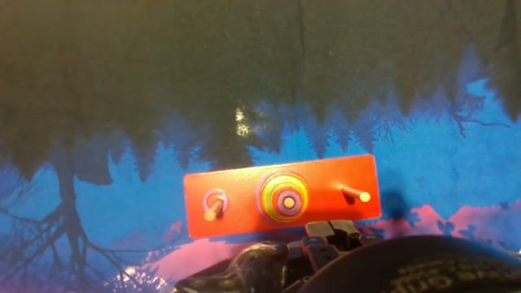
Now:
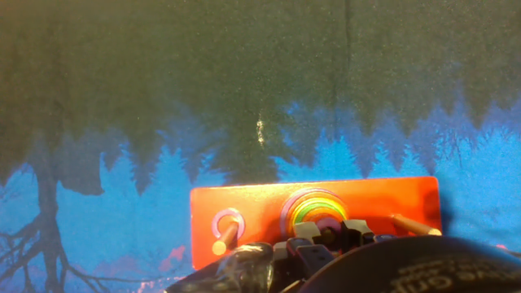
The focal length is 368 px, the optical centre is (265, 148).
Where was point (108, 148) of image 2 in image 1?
[114, 146]
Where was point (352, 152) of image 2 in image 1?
[310, 139]
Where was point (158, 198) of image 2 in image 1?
[158, 184]
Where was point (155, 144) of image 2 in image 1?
[152, 141]
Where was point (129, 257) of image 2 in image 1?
[137, 232]
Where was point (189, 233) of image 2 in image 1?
[184, 211]
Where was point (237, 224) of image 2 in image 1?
[222, 200]
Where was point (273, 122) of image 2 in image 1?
[246, 118]
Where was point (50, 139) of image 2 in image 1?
[65, 142]
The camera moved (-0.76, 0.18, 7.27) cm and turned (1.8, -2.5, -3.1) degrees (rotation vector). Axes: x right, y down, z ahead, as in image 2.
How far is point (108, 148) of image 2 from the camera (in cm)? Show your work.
In image 1: (114, 146)
Lens distortion: small
With the camera's turn undone = (114, 146) rotated by (-1.8, 2.5, 3.1) degrees = (132, 150)
Disparity in x = 132 − 108 = 24 px
Pixels from centre = 132 − 265 = -133 px
Depth = (focal length × move right − pixels from centre × move ahead) / disparity = (368 × (-0.76) − (-133) × 7.27) / 24 = (-279.68 − (-966.91)) / 24 = 687.23 / 24 = 28.6 cm
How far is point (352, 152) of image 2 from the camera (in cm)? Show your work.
In image 1: (310, 139)
Lens distortion: small
With the camera's turn undone = (310, 139) rotated by (-1.8, 2.5, 3.1) degrees = (326, 153)
Disparity in x = 326 − 352 = -26 px
Pixels from centre = 326 − 265 = 61 px
Depth = (focal length × move right − pixels from centre × move ahead) / disparity = (368 × (-0.76) − 61 × 7.27) / (-26) = (-279.68 − 443.47) / (-26) = -723.15 / (-26) = 27.8 cm
